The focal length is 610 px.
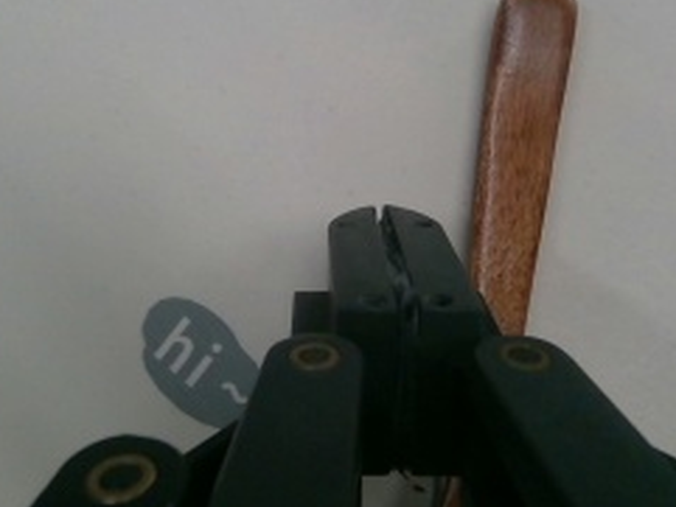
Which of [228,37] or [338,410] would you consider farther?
[228,37]

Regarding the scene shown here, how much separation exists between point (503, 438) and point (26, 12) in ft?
0.494

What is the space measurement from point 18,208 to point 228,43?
0.062 metres

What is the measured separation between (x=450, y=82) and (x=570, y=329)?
5.7 centimetres

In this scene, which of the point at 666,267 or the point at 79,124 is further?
the point at 79,124

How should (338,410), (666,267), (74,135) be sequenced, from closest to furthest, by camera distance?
(338,410)
(666,267)
(74,135)

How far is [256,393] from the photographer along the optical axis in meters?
0.065

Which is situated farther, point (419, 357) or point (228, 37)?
point (228, 37)

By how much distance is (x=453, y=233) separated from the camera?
0.126 meters

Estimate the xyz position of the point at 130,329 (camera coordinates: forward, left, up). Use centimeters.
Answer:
(12.9, 4.4, -1.6)

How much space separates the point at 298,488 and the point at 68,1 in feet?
0.466

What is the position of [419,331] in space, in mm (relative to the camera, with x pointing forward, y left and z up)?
(77, -10, -10)

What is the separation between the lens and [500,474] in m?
0.067

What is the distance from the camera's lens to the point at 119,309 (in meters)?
0.130

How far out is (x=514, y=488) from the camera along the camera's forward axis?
0.063 m

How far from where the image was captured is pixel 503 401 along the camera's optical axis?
0.213ft

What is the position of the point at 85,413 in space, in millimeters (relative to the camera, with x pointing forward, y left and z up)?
(126, 52, -33)

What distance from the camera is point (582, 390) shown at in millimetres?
66

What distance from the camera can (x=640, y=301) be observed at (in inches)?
4.67

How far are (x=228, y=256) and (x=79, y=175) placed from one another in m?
0.041

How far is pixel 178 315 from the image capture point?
128 millimetres

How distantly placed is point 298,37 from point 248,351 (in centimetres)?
7.2

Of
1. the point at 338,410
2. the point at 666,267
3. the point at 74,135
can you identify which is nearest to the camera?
the point at 338,410
